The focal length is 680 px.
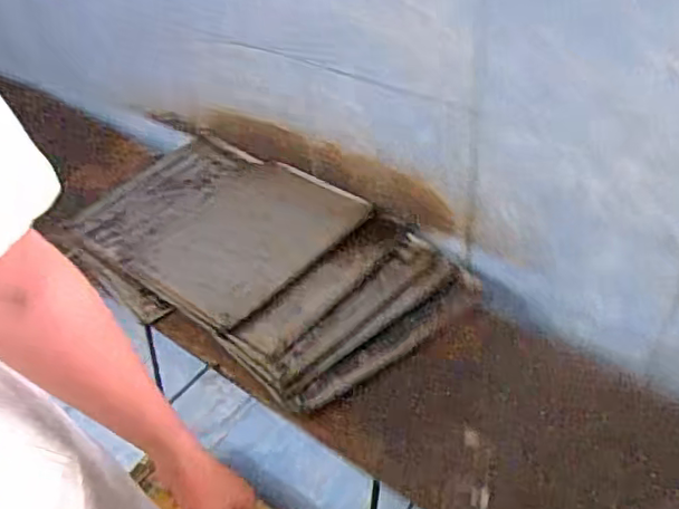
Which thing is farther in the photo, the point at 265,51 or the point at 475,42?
the point at 265,51

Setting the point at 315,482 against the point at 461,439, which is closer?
the point at 461,439

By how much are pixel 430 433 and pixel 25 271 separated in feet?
2.698

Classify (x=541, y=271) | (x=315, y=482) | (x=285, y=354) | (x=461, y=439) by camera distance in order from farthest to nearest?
(x=315, y=482), (x=541, y=271), (x=285, y=354), (x=461, y=439)

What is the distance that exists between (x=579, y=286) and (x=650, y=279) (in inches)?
5.47

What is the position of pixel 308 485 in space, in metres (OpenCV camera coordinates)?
(-0.073, 0.548, 1.625)

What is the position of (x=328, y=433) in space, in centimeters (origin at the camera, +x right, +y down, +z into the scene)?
(-1.8, 30.7, 117.2)

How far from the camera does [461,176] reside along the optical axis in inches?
54.48

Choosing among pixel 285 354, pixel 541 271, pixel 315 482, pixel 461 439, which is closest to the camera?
pixel 461 439

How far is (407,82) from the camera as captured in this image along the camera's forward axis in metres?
1.292

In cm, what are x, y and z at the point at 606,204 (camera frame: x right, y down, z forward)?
(48.0, -8.9, 122.8)

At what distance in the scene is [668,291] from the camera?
3.986 ft

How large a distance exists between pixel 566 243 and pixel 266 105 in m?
0.716

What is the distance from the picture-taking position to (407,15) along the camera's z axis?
1.190m

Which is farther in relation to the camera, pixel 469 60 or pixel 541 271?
pixel 541 271

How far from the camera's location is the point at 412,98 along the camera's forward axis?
131.8cm

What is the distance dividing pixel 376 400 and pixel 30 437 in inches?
27.06

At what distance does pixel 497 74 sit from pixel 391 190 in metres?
0.388

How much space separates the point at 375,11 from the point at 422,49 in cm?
10.7

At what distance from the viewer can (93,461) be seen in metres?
0.714

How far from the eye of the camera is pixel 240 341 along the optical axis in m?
1.264

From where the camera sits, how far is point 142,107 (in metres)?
1.789

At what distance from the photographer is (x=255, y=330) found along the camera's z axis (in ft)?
4.212
